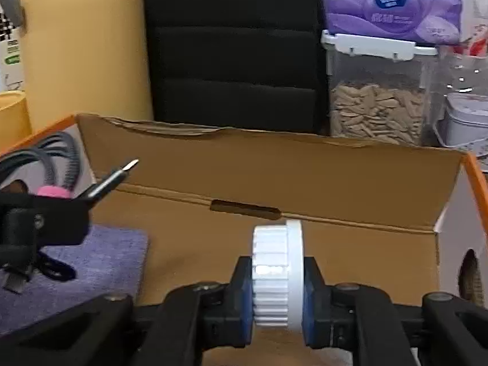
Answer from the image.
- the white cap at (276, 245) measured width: 1.4 centimetres
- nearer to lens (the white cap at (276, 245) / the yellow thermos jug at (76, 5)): The white cap
